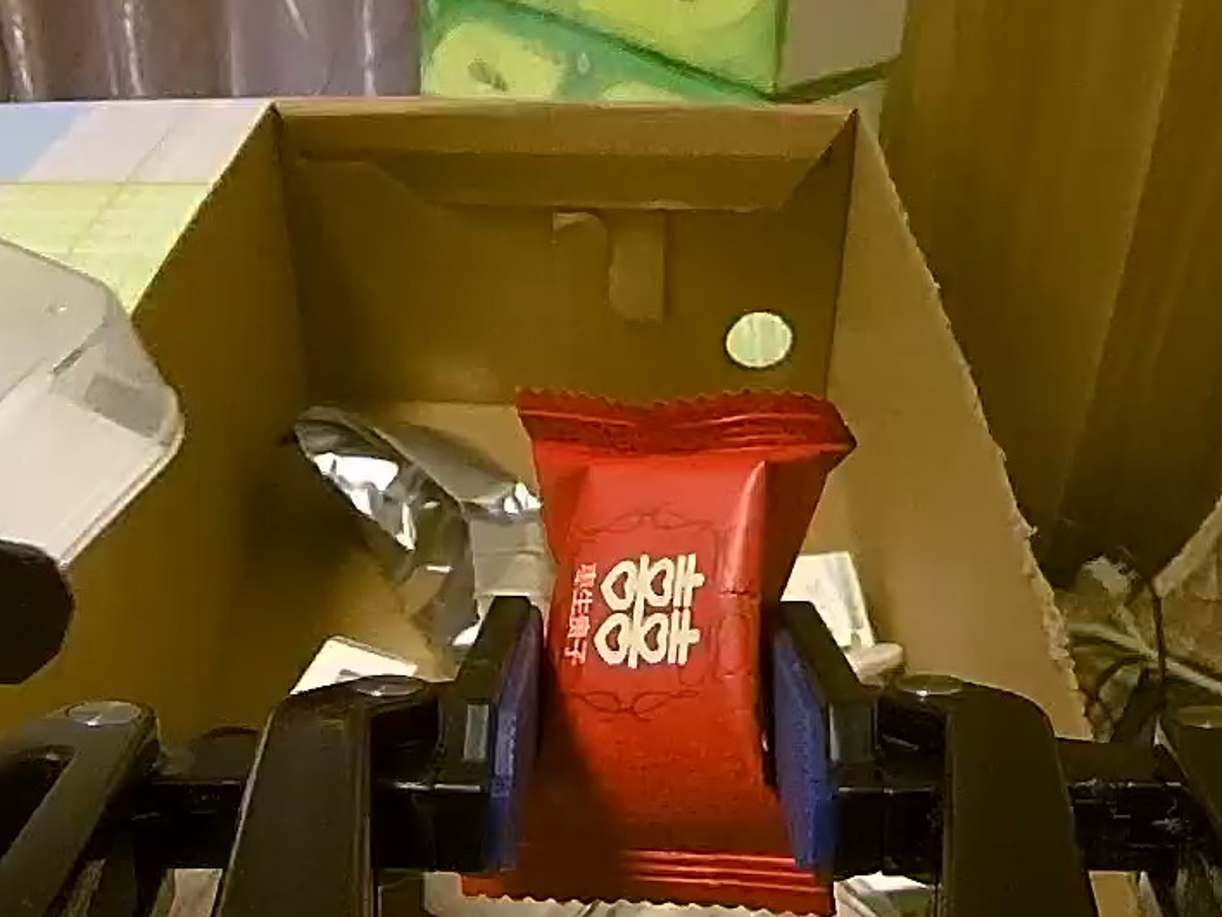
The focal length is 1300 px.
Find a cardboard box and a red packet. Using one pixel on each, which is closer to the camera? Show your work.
Cardboard box: at (418, 261), depth ≈ 47.3 cm
Red packet: at (677, 512), depth ≈ 14.0 cm
Comparison: 14.0 < 47.3
Closer to the camera: red packet
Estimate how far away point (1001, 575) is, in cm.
26.4
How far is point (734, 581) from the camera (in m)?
0.133
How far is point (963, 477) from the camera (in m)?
0.301
